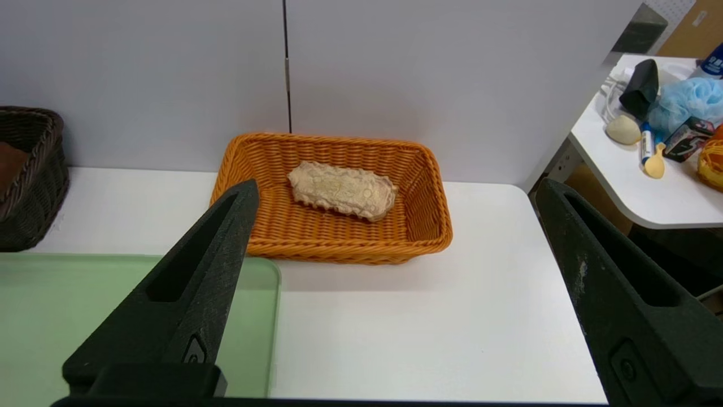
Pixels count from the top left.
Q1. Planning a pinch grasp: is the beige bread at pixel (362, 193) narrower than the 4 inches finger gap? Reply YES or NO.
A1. YES

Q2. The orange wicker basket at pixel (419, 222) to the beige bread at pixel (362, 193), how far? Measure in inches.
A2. 4

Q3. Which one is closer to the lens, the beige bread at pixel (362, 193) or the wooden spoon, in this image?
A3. beige bread

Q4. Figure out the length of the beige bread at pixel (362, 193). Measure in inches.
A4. 6

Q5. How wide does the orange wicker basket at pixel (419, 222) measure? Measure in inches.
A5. 7

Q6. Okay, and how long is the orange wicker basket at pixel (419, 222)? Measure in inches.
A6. 12

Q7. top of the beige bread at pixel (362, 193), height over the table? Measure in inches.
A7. 3

